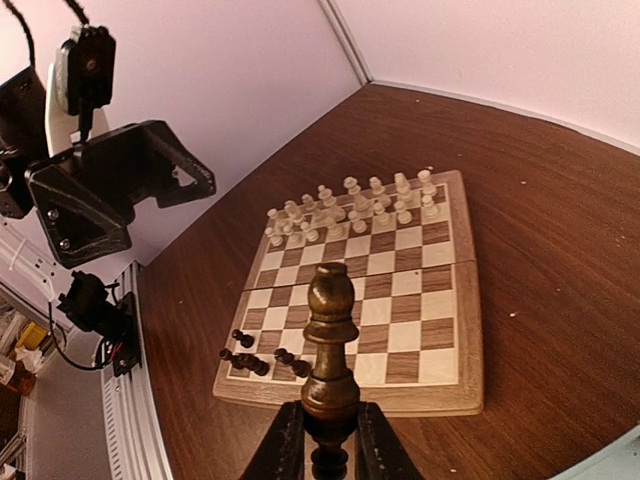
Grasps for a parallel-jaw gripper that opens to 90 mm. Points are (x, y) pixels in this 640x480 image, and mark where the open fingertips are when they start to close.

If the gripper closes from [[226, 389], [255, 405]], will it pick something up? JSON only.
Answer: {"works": false, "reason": "misses"}

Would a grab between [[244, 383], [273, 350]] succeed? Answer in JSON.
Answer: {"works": true}

